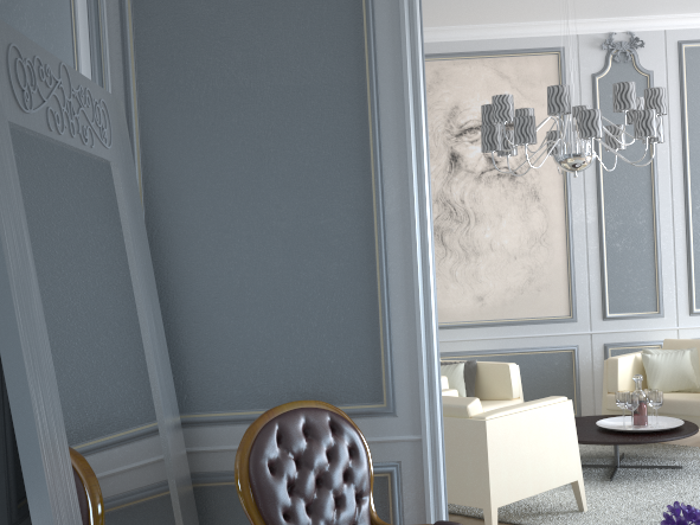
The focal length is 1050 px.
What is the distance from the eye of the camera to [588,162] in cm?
536

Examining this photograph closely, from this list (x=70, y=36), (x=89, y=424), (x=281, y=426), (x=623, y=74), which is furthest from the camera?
(x=623, y=74)

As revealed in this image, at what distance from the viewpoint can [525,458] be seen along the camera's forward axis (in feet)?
15.1

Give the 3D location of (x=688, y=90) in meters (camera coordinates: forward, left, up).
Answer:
(7.06, -2.27, 1.15)

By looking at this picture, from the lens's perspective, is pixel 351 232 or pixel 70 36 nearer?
pixel 70 36

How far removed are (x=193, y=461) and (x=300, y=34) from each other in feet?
4.70

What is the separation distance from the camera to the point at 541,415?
4.72 meters

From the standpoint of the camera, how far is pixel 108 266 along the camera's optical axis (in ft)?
9.21

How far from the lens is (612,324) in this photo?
707cm

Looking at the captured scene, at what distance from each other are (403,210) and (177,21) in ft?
3.12

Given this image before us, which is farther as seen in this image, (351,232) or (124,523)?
(351,232)

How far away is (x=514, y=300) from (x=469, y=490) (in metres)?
2.75

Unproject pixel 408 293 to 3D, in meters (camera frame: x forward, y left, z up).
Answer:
(3.43, -0.19, -0.10)

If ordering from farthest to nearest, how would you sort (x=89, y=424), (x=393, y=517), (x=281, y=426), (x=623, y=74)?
(x=623, y=74) → (x=393, y=517) → (x=281, y=426) → (x=89, y=424)

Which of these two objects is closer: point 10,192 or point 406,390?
point 10,192

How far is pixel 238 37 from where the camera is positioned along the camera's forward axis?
3.42m

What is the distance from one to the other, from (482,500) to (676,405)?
2.14 m

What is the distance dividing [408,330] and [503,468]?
1.34 meters

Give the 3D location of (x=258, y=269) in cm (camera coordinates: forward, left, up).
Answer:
(343, 30, -2)

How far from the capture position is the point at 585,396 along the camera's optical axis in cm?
707

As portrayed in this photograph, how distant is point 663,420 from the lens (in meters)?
5.85

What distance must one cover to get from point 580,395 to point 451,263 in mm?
1250

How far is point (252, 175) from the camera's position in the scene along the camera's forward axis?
3.43 m
